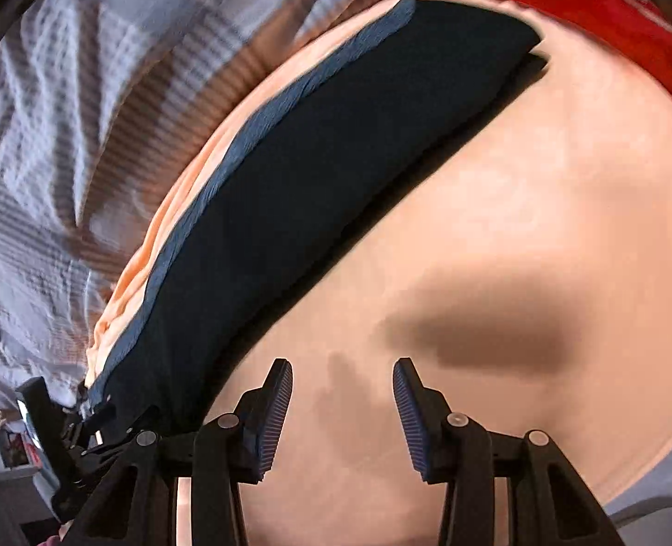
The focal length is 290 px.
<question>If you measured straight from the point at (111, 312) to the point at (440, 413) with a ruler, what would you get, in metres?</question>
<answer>0.526 metres.</answer>
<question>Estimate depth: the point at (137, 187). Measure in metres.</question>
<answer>0.291 metres.</answer>
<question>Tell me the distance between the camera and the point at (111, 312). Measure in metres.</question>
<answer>0.377 metres.</answer>
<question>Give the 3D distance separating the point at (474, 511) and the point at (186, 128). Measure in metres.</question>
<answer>0.385 metres.</answer>
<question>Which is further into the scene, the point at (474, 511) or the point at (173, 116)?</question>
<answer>The point at (173, 116).</answer>
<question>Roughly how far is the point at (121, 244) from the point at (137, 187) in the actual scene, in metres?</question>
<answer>0.105 metres.</answer>
